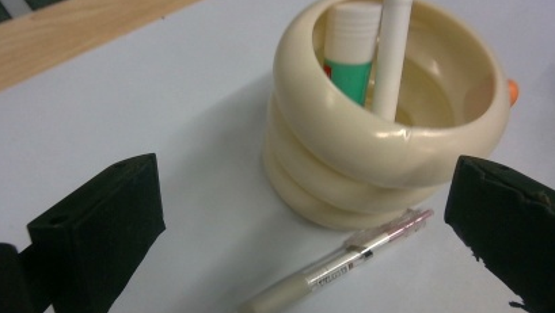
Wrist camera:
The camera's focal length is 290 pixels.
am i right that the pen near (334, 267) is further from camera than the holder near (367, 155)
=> yes
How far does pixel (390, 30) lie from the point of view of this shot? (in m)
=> 0.135 metres
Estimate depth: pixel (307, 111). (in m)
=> 0.115 metres
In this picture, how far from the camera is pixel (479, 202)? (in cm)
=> 7.7 centimetres
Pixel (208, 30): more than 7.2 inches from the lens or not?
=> yes
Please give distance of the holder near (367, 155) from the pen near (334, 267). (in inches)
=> 3.3 inches
